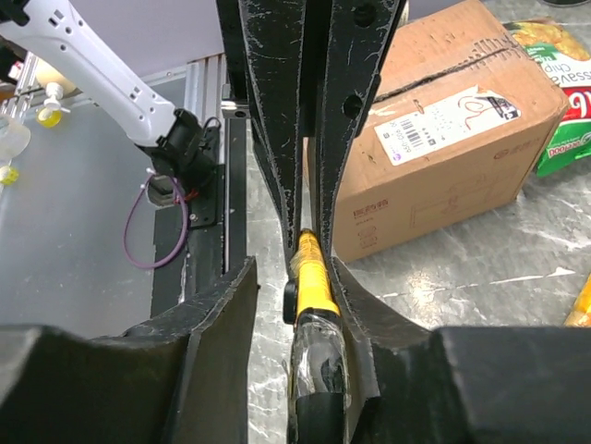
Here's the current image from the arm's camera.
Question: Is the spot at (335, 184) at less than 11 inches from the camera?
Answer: yes

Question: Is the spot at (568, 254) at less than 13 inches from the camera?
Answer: no

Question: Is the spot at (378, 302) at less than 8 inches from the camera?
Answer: yes

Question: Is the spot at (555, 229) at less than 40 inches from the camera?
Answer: yes

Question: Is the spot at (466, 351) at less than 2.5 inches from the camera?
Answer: yes

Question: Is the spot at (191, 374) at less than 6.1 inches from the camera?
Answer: yes

